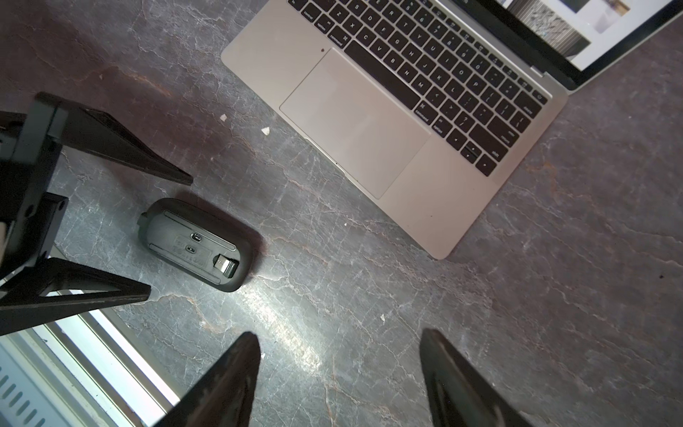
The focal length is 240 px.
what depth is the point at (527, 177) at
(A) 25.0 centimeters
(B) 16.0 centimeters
(A)
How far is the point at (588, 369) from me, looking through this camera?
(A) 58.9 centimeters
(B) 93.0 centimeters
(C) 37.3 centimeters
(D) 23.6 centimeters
(D)
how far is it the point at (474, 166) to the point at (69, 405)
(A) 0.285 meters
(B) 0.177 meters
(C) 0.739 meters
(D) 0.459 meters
(D)
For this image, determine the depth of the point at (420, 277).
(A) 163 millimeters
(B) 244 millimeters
(B)
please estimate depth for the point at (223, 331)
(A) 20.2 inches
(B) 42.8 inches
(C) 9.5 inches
(C)
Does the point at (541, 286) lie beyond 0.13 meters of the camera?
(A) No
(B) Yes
(B)
